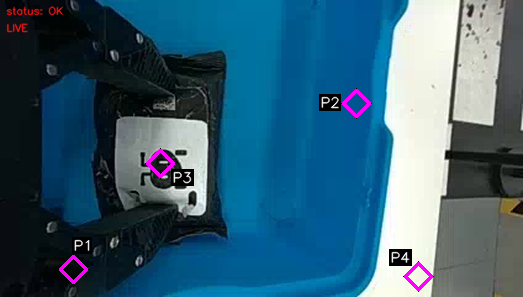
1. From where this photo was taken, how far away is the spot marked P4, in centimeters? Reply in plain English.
About 30 centimeters from the camera.
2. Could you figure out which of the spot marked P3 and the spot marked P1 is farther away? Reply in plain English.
Probably the spot marked P3.
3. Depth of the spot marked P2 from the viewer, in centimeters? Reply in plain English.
Around 18 centimeters.
